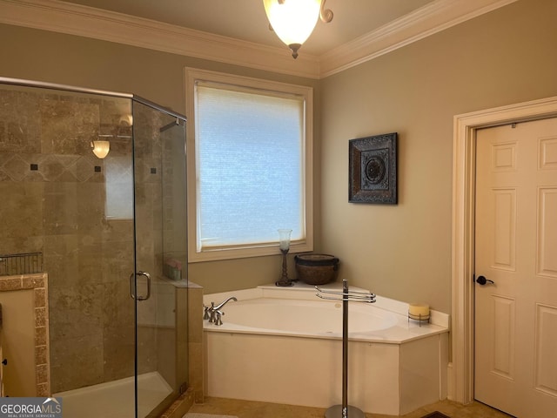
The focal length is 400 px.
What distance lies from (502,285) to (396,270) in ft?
2.64

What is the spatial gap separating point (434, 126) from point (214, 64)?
1.89 meters

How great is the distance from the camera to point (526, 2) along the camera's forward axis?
237 cm

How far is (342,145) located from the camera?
3781 mm

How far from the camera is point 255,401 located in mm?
2844

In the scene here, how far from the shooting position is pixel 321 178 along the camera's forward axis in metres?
4.05

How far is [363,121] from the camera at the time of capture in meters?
3.55

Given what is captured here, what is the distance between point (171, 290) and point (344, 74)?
245 centimetres

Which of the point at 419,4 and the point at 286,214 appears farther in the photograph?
the point at 286,214

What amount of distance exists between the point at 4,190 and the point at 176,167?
1.12 m

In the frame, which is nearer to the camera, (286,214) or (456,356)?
(456,356)

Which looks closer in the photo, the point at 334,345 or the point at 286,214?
the point at 334,345

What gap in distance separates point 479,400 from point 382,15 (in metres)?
2.86

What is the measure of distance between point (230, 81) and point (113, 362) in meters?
2.43

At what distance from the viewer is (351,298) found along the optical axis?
8.75ft

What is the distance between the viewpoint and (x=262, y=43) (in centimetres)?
355

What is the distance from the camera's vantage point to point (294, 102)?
391cm

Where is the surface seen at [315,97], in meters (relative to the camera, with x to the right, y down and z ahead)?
(0.37, -1.11, 4.01)

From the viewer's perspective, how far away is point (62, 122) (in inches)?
110

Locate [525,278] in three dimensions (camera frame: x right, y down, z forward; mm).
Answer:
(1549, 434, 2521)

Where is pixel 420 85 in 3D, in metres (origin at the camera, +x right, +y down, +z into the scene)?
(1.08, -0.93, 3.04)
